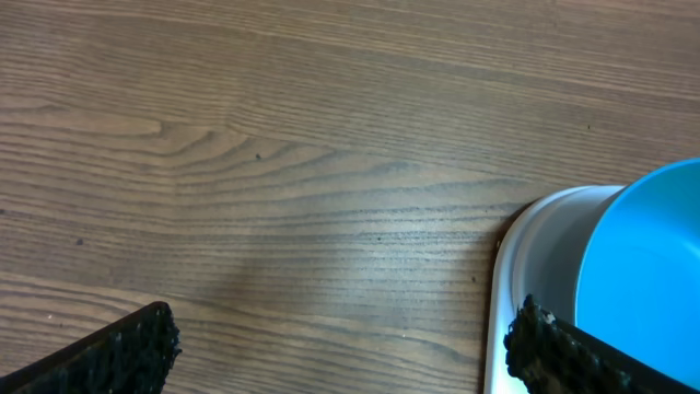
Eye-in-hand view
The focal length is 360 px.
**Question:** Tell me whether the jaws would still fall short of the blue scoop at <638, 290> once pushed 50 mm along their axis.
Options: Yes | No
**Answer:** Yes

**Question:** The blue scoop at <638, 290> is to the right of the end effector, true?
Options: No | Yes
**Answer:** Yes

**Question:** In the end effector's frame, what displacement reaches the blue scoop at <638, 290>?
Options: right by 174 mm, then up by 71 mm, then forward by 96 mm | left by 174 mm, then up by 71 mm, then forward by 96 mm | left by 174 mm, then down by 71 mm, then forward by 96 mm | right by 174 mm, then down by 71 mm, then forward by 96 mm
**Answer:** right by 174 mm, then down by 71 mm, then forward by 96 mm

